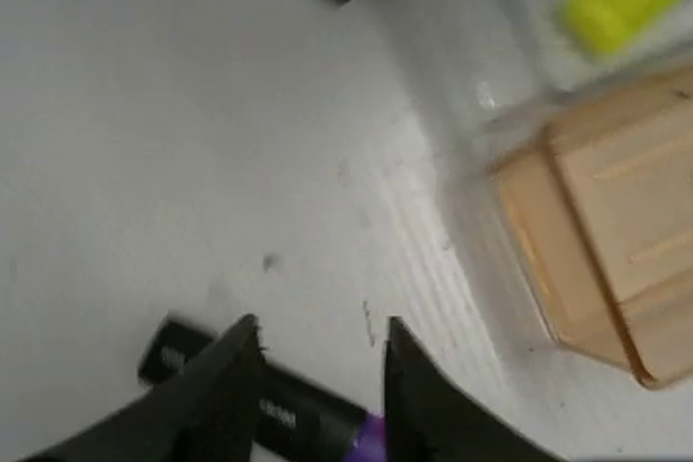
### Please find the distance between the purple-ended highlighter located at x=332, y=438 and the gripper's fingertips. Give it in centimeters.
9.9 centimeters

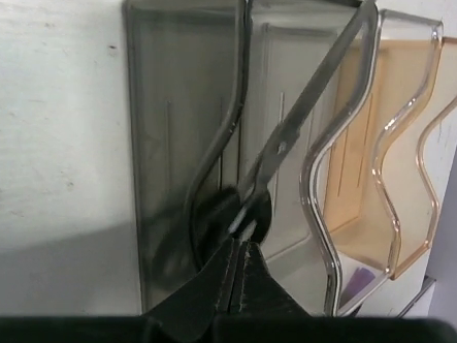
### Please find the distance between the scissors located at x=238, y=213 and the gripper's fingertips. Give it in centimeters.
4.6 centimeters

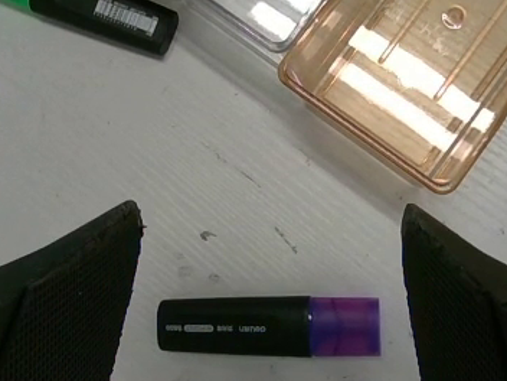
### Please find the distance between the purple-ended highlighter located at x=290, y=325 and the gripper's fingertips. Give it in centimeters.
12.2 centimeters

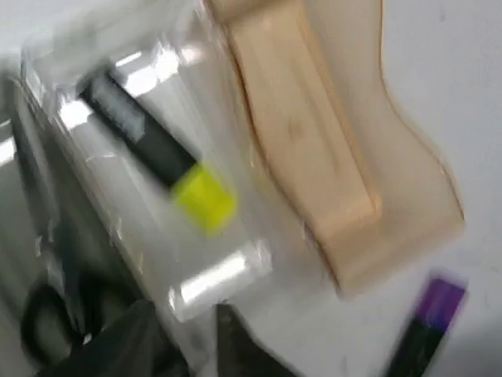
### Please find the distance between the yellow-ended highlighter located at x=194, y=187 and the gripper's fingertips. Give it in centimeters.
12.5 centimeters

